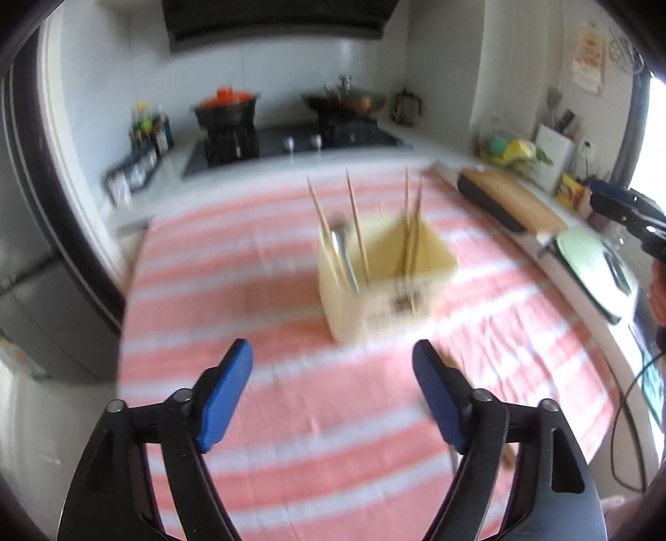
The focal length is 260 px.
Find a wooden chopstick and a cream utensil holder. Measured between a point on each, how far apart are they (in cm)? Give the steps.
Wooden chopstick: at (359, 235), depth ≈ 33.8 cm
Cream utensil holder: at (394, 301), depth ≈ 28.1 cm
Difference across the image ≈ 8.8 cm
Depth difference = 33.8 - 28.1 = 5.7 cm
Straight-line distance = √(difference across the image² + depth difference²) = √(8.8² + 5.7²) = 10.5 cm
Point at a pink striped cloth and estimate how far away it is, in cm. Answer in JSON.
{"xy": [334, 447], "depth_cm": 25.0}
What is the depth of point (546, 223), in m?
0.47
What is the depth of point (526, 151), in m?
0.61
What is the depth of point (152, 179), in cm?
62.2
